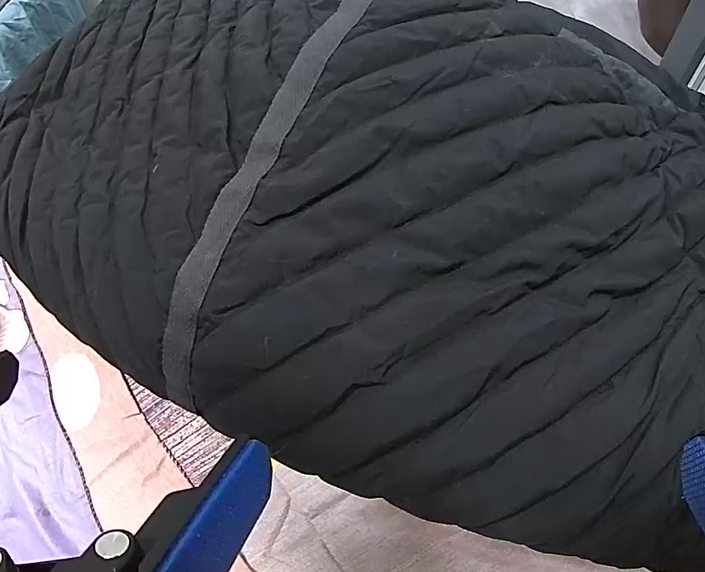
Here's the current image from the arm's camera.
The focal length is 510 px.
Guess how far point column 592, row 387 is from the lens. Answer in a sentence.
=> The distance from the camera to point column 592, row 387 is 164 mm.
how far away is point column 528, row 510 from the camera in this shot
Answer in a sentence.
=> Point column 528, row 510 lies at roughly 161 mm from the camera.
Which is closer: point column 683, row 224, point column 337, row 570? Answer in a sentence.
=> For point column 683, row 224 versus point column 337, row 570, closer to the camera is point column 683, row 224.
